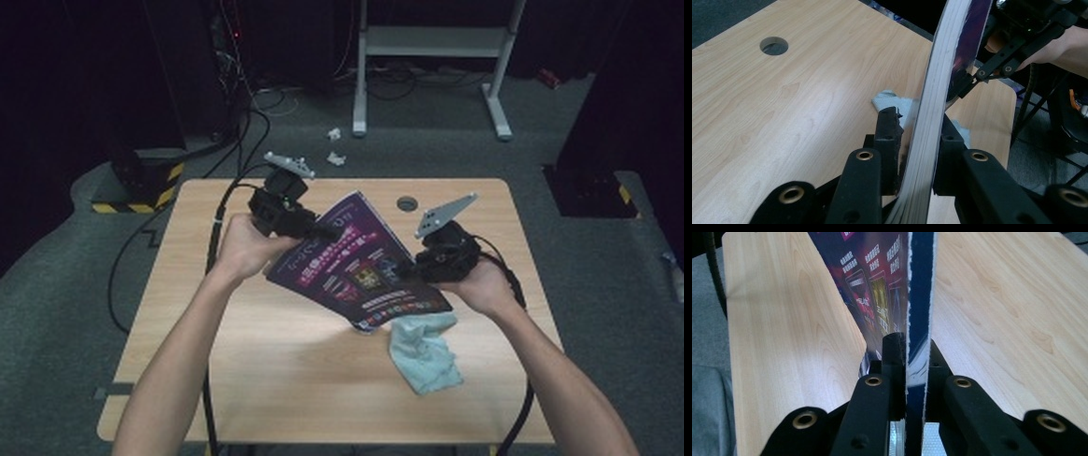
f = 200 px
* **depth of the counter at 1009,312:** 30.6 centimeters
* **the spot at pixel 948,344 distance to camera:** 29.0 centimeters
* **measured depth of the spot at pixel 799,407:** 26.6 centimeters
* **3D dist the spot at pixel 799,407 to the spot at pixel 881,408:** 24.5 centimeters
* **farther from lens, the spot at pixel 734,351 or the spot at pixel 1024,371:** The spot at pixel 734,351
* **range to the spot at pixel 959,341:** 29.1 centimeters
